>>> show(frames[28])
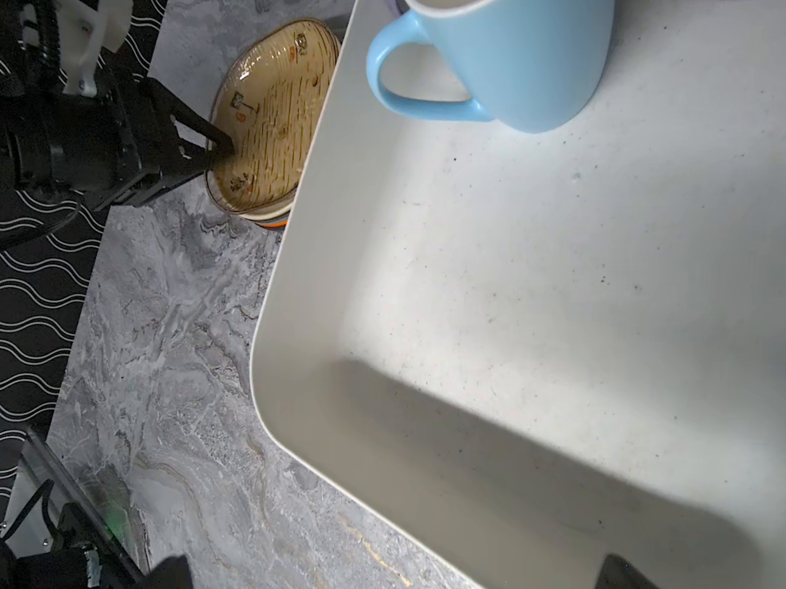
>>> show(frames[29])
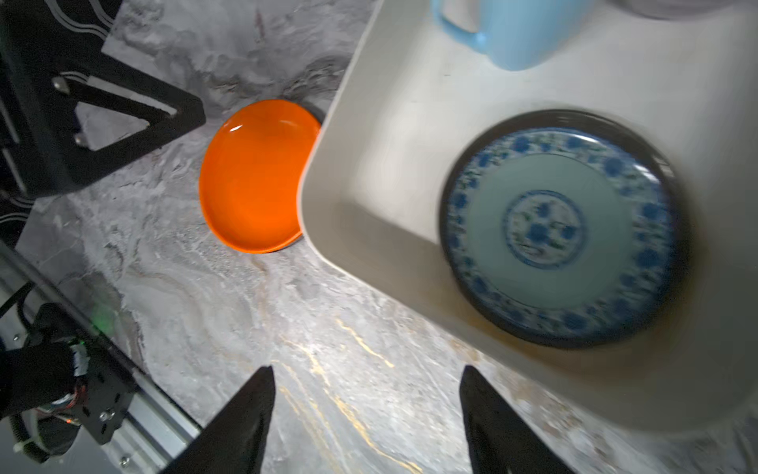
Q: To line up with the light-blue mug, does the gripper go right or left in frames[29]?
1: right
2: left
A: 1
